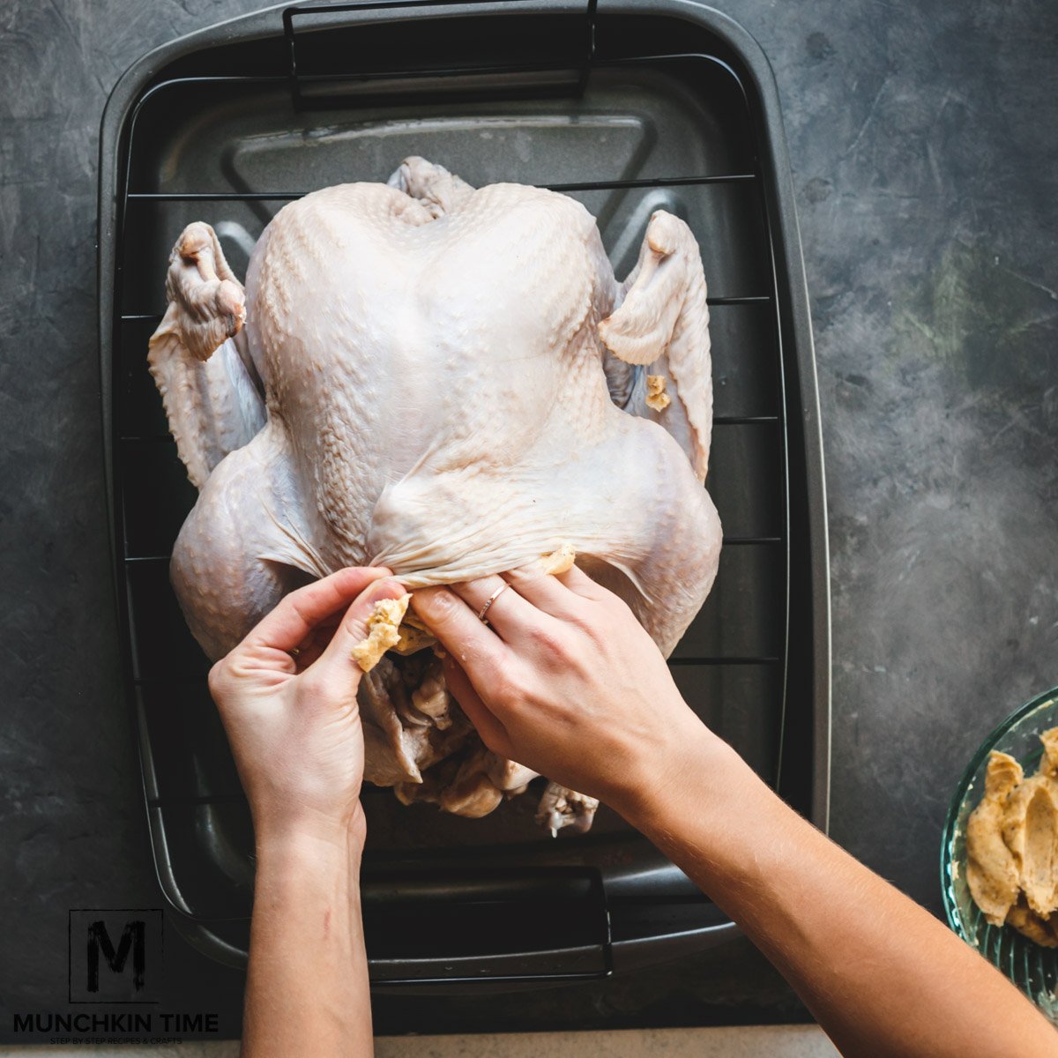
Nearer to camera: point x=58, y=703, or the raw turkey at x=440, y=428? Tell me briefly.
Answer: The nearer one is the raw turkey at x=440, y=428.
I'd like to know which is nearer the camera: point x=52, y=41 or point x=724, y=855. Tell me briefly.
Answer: Point x=724, y=855 is the nearer one.
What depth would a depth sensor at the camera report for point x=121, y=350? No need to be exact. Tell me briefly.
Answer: It's about 82 centimetres away.
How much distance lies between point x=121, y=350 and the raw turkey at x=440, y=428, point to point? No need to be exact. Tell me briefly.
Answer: Close to 22 centimetres.
